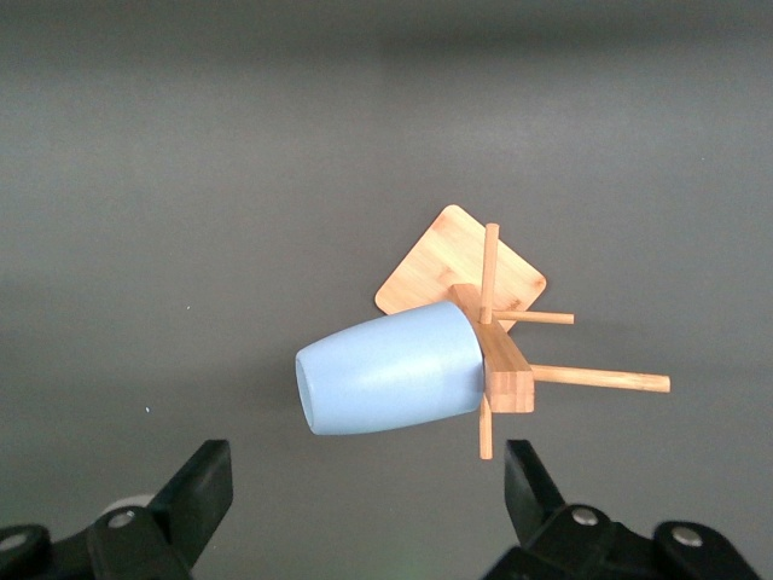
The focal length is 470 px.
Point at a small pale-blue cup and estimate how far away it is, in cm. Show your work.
Position in the image: (404, 369)
Edge pixels: (376, 319), (403, 426)
Size in pixels = √((403 - 376)² + (426 - 319)²) = 110 px
Actual size ≈ 6.8 cm
Distance = focal length · actual size / size in pixels = 470 · 6.8 / 110 = 29.1 cm
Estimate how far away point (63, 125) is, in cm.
59.8
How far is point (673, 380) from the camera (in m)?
0.605
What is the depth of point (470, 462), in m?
0.634
